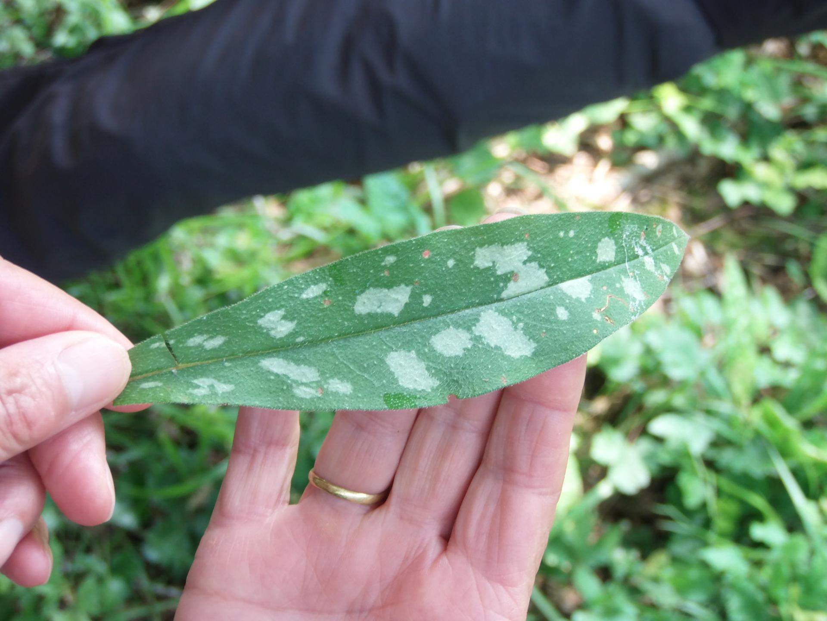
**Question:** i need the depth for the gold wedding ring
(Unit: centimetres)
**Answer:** The camera is 20.4 centimeters from the gold wedding ring.

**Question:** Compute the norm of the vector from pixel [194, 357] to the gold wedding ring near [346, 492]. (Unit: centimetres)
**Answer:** I'd say 5.5 centimeters.

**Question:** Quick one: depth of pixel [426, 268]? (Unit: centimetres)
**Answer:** The camera is 17.4 centimeters from pixel [426, 268].

